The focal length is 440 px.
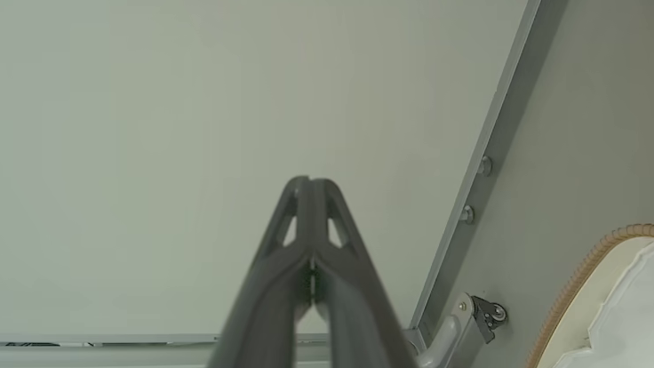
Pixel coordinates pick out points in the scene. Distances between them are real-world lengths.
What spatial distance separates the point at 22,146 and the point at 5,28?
172 millimetres

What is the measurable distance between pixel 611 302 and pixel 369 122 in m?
0.382

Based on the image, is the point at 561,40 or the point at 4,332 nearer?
the point at 561,40

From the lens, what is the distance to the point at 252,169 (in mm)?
699

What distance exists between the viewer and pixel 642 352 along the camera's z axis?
0.460 metres

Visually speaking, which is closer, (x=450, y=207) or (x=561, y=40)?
(x=561, y=40)

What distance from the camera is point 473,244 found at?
88.4cm

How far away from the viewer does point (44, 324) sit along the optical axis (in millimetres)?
800

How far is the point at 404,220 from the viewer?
31.90 inches

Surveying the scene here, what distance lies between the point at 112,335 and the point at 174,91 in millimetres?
532

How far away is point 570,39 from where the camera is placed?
64.8 cm

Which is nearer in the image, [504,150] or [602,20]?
[602,20]

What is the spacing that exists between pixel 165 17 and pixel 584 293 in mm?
578

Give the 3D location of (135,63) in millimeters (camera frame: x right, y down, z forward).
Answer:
(-263, -165, 574)

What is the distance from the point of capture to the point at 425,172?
0.757 meters

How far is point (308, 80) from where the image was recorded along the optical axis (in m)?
0.633

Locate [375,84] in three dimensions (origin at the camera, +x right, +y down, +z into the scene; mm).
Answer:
(73, -148, 654)

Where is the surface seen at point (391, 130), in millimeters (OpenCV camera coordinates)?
(103, -86, 702)

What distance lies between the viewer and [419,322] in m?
0.989

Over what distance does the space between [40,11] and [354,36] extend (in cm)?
41.5

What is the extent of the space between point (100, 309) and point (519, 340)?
73.8 cm
